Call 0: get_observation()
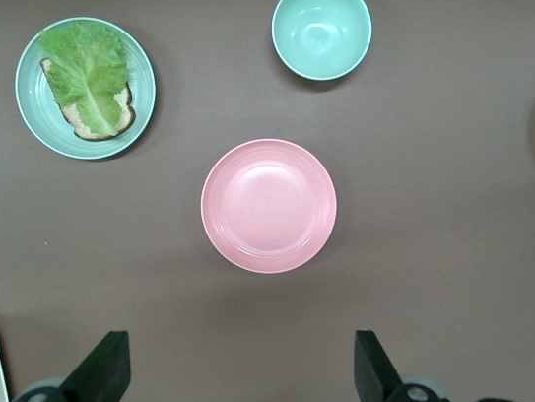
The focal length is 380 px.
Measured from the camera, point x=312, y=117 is 570 mm away.
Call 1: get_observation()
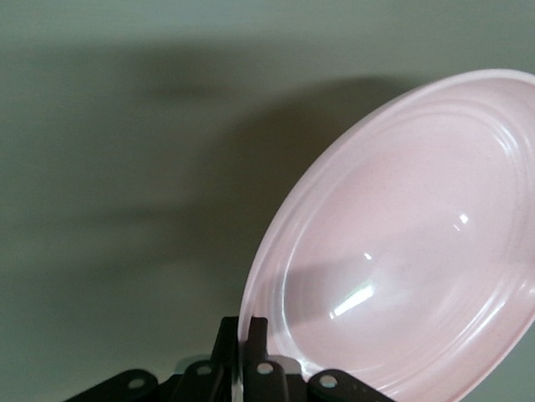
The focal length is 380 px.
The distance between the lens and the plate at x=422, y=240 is 199 mm.
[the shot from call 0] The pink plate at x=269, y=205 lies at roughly 578 mm from the camera.
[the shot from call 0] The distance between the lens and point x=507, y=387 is 611 mm.
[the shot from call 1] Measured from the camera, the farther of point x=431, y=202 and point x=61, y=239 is point x=61, y=239.
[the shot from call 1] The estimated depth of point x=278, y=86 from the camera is 221 mm.
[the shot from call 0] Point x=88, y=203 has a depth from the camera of 579 mm.
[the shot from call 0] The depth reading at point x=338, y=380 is 608 mm.
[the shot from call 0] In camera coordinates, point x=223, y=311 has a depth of 597 mm.
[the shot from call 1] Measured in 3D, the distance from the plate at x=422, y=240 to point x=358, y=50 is 114 mm.
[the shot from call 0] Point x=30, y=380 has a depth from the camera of 605 mm.
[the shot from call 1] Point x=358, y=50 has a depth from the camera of 220 mm.
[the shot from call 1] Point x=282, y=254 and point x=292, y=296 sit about 27 mm from each other.
